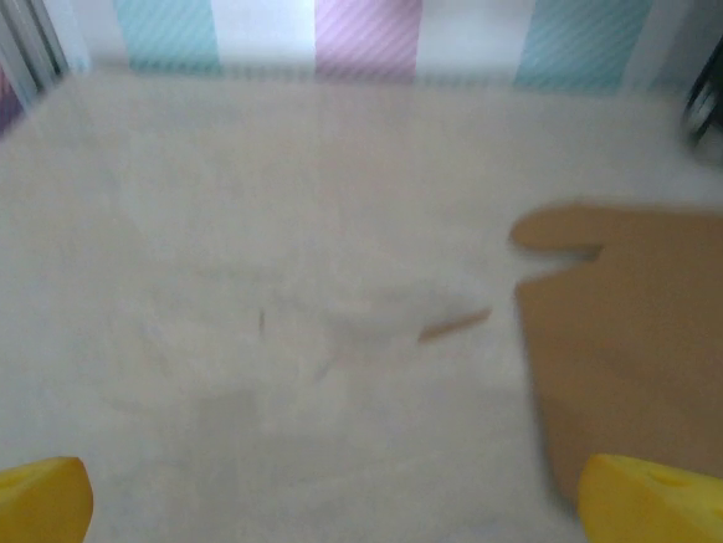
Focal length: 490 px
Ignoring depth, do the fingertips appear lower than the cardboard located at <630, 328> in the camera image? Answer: yes
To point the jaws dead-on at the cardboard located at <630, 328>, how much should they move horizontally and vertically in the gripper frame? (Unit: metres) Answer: right 0.145, down 0.042
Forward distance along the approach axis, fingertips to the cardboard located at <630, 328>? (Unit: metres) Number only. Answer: 0.135
